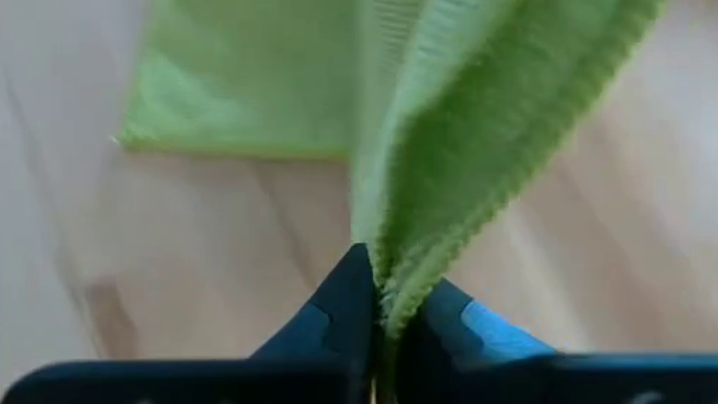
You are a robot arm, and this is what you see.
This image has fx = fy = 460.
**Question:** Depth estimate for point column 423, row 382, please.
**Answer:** 72 mm.

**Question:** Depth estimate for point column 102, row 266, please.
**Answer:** 177 mm.

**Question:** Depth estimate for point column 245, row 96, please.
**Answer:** 194 mm.

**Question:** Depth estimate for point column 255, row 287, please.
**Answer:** 182 mm.

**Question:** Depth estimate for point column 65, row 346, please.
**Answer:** 171 mm.

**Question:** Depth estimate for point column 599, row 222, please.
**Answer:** 201 mm.

